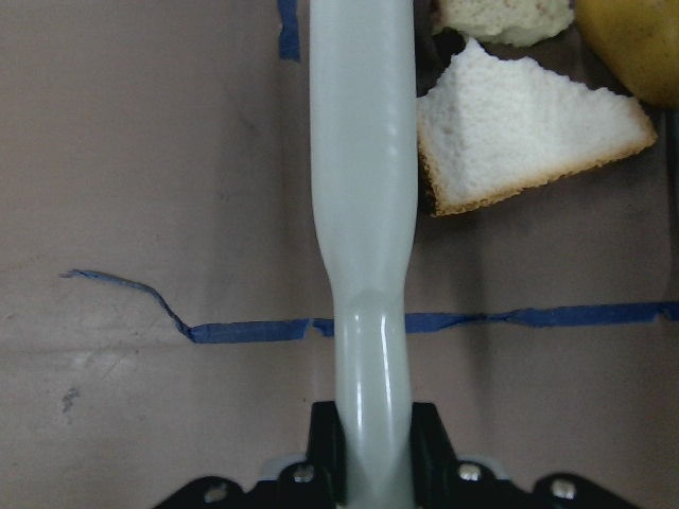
Q: The point at 360,486 or the point at 525,408: which one is nearer the camera?
A: point at 360,486
Q: Depth reading at the point at 39,56, in centimeters?
A: 24.8
Q: Measure the point at 262,330 to the point at 188,357, straight line. I need it in centimeters.
A: 4.0
Q: the camera and the point at 233,177 less than 40 cm apart? Return a boolean.
A: true
Q: Tell me the distance from the viewpoint to the point at 188,357. I need it in centimeters.
A: 24.5
Q: Let me know the depth of the point at 594,181. I need it in centimeters.
A: 24.3
Q: Report the point-to-point distance between the point at 360,486 and the point at 233,177. I need it in centimeters.
A: 16.2
